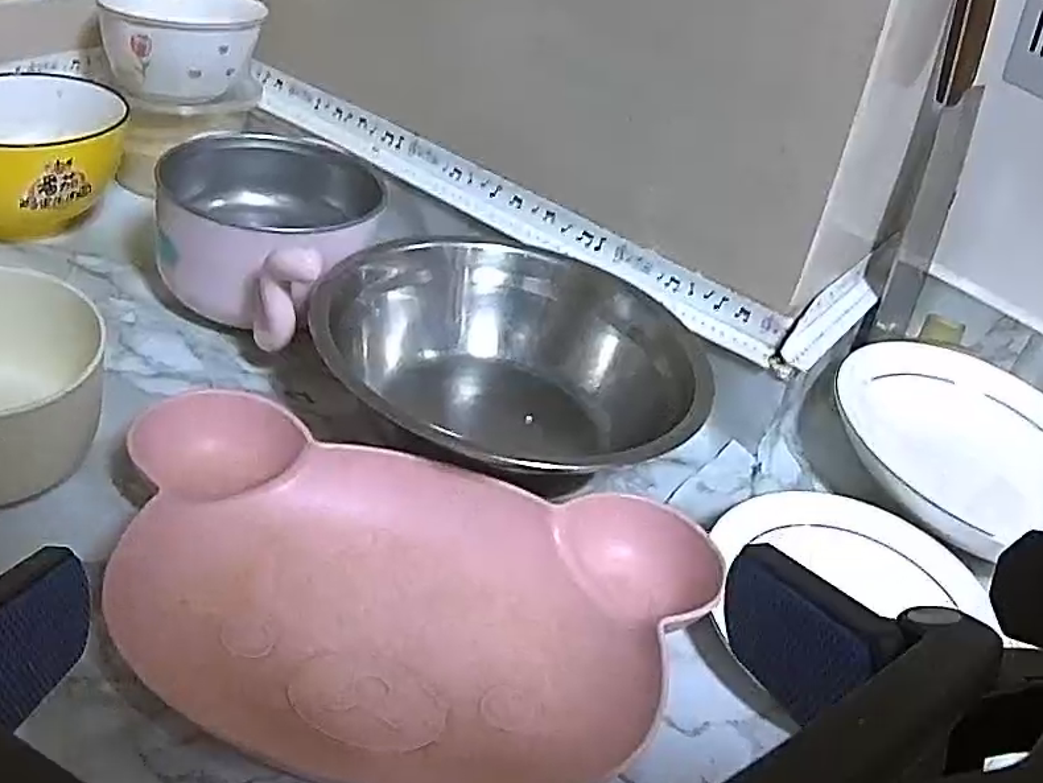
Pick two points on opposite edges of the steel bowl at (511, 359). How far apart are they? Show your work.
Actual size ~ 18.6 cm
Edges: (309, 311), (710, 406)
Apparent size = sqrt((710 - 309)**2 + (406 - 311)**2) = 412 px
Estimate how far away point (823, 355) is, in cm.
51.6
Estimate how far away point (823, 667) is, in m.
0.109
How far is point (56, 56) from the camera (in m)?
0.644
